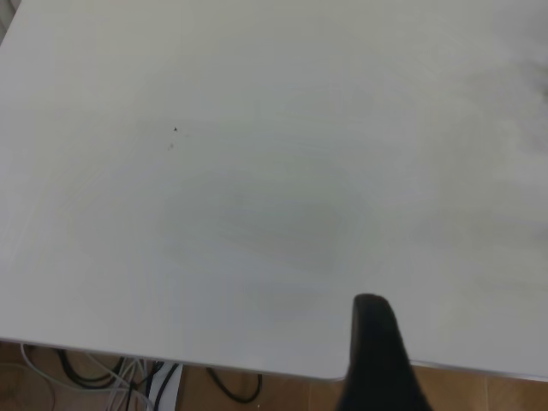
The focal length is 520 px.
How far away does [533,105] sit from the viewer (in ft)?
1.92

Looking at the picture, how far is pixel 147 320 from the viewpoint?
47.5cm

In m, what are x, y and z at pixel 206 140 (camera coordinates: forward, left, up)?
(0.556, 0.077, 0.075)

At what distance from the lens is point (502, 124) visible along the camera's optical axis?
22.57 inches

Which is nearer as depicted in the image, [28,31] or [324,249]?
[324,249]

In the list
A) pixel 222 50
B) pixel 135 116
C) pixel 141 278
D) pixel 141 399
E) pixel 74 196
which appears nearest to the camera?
pixel 141 278

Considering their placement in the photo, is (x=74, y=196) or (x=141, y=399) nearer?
(x=74, y=196)

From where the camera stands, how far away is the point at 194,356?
0.46 m

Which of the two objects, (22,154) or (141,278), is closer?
(141,278)

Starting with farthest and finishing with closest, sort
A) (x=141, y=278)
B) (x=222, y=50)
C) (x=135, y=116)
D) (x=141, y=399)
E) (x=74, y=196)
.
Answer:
(x=141, y=399) > (x=222, y=50) > (x=135, y=116) > (x=74, y=196) > (x=141, y=278)

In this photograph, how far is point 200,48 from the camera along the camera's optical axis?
23.87 inches

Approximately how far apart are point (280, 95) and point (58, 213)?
26.2 cm

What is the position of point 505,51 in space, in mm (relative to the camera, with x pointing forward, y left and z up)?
(616, -262, 186)

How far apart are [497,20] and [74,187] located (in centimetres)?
52.0

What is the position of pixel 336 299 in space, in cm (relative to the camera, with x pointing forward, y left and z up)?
(48.5, -5.3, -8.1)

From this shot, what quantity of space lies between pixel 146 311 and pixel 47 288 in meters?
0.10

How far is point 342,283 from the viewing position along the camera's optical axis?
494 millimetres

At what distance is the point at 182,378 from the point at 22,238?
81.6 cm

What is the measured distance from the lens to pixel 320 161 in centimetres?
54.9

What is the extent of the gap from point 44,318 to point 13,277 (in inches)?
2.03

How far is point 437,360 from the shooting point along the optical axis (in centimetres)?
46.8

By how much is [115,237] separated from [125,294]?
0.194 feet

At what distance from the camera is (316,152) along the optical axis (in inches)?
21.76
